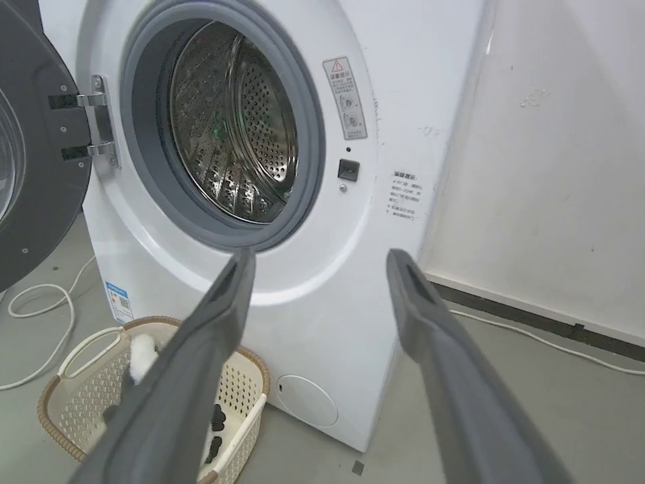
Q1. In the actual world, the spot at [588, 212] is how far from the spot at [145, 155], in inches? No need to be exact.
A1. 35

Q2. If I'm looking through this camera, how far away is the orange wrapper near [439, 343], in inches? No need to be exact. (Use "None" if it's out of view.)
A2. None

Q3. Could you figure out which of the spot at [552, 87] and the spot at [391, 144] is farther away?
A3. spot at [552, 87]

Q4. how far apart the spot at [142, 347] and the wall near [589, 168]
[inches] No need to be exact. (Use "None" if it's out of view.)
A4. 37

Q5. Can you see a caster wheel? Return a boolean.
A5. false

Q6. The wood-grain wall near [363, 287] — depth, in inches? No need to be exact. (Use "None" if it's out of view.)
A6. None

